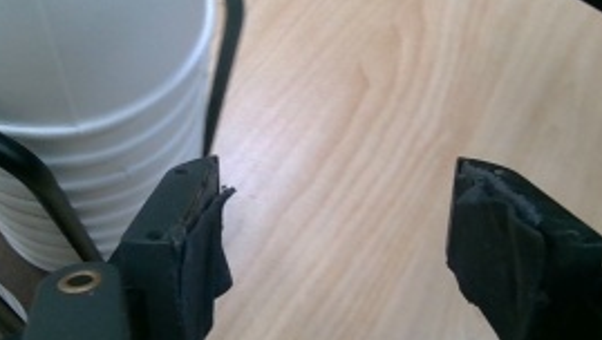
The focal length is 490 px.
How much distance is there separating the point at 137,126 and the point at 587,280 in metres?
0.105

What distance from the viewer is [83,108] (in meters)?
0.111

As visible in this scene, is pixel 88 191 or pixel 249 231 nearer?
pixel 88 191

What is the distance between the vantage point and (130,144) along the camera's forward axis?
0.130 meters

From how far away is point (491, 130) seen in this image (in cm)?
31.7

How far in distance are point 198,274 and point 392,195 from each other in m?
0.204

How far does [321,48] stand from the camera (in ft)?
1.045

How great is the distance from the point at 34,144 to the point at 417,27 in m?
0.295

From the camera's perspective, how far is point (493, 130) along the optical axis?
317 mm

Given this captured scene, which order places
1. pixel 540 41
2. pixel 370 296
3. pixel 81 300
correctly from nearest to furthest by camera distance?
1. pixel 81 300
2. pixel 370 296
3. pixel 540 41

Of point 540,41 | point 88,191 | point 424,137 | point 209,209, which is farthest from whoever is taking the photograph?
point 540,41

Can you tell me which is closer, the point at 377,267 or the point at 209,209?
the point at 209,209

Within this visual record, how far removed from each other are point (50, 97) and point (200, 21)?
4.4 cm

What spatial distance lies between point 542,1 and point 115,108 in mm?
394

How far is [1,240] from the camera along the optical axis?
0.681ft

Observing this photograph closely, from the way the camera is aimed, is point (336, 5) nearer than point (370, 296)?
No

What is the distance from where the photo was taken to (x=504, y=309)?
0.085 metres

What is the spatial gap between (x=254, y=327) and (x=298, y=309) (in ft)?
0.076

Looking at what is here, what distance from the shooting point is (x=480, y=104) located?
0.327 metres

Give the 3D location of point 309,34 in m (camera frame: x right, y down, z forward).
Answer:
(0.006, -0.089, 0.322)

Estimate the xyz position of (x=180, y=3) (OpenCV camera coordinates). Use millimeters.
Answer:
(-28, -39, 114)

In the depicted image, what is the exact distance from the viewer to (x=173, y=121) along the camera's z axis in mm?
141

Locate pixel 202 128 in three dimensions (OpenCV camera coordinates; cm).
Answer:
(-3.8, -1.6, 18.7)
